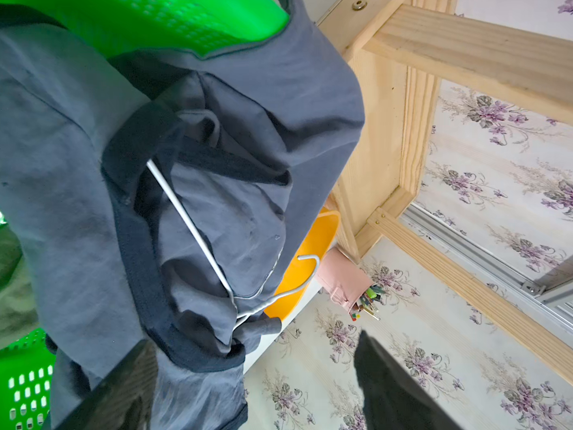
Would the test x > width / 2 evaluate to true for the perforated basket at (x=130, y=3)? No.
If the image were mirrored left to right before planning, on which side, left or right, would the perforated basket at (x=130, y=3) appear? Right.
